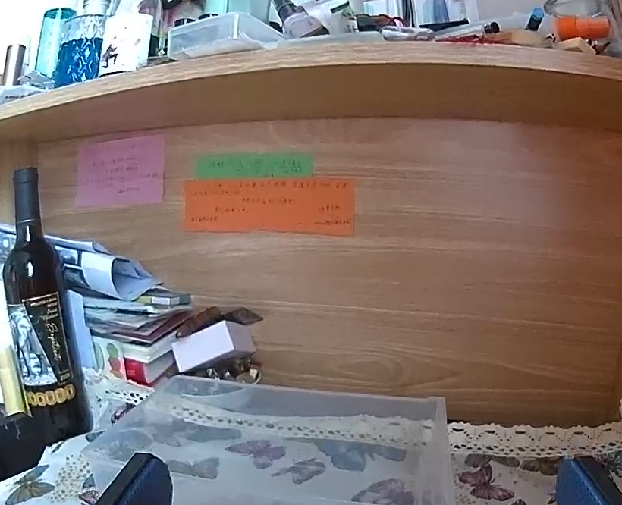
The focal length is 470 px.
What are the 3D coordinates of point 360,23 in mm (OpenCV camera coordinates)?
(30, -159, 295)

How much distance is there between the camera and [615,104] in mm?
299

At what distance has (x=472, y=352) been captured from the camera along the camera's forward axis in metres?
0.490

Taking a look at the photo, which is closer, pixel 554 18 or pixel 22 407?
pixel 554 18

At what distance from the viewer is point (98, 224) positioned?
59.6 centimetres

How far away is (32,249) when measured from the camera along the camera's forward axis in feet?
1.369

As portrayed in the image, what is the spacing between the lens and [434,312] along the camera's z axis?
498mm

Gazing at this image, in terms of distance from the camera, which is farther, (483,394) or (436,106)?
(483,394)

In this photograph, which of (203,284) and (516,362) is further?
(203,284)

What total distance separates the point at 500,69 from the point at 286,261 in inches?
13.16

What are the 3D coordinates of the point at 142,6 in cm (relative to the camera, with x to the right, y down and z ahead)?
(-15.6, -22.9, 36.7)

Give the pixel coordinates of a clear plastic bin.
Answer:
(299, 466)

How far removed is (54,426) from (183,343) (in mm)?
173

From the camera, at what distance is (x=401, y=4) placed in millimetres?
428

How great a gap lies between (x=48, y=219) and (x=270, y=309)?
1.223 ft

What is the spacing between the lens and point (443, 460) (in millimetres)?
281

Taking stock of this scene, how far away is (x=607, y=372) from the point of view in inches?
17.50

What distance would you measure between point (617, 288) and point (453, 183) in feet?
0.715
